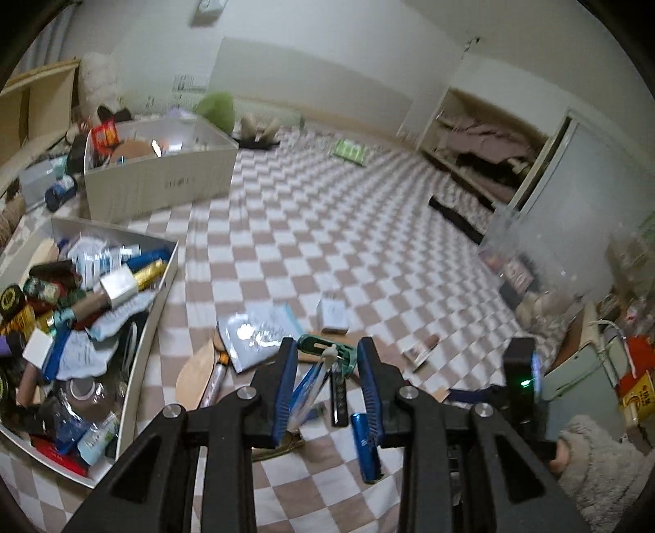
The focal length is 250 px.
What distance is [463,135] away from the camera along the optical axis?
1.13 metres

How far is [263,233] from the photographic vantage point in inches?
16.92

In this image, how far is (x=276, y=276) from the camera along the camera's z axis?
368 mm

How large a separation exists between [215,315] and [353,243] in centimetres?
30.6

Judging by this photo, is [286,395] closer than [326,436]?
Yes

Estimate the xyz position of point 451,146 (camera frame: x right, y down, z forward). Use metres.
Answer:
(0.751, -0.812, 1.211)

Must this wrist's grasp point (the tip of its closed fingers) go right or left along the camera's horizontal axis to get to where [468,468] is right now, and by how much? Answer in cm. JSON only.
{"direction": "right", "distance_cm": 4.4}

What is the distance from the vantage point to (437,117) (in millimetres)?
1247

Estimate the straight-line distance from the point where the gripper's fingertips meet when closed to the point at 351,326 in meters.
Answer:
0.22

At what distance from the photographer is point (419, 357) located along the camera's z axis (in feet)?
1.06

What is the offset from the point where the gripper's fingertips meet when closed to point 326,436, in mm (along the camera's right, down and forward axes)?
(1, 123, 96)

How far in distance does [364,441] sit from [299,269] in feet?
0.86

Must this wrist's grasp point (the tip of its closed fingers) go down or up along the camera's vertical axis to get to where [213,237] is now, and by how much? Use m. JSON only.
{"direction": "up", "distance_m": 0.109}

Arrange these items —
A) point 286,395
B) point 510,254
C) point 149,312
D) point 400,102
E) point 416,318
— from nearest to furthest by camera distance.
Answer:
point 286,395, point 149,312, point 416,318, point 510,254, point 400,102

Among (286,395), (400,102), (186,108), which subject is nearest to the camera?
(286,395)

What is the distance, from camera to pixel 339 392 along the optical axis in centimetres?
26.5

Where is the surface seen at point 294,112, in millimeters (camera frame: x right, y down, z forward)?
(-149, -812, 1000)

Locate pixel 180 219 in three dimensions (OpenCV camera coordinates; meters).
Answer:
(-0.258, -0.114, 0.387)

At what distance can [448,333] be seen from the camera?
40.4 centimetres

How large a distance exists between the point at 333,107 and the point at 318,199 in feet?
2.93

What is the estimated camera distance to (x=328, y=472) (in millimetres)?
197

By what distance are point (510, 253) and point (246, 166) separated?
75.5cm

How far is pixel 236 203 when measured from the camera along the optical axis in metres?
0.47

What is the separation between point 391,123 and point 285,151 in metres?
0.94

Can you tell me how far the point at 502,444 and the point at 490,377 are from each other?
41.4cm

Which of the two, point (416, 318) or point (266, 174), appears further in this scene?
point (266, 174)

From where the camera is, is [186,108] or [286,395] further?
[186,108]
